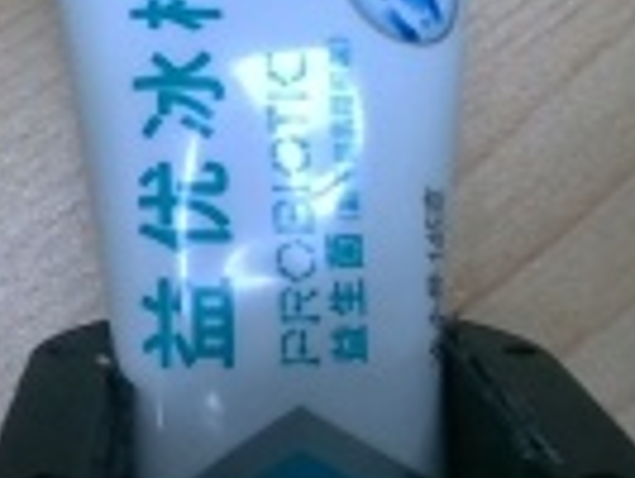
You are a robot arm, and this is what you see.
which nearer pixel [527, 351] vs pixel [613, 155]: pixel [527, 351]
pixel [145, 198] camera distance (inches): 3
camera-to-pixel [584, 169] distance (inches): 5
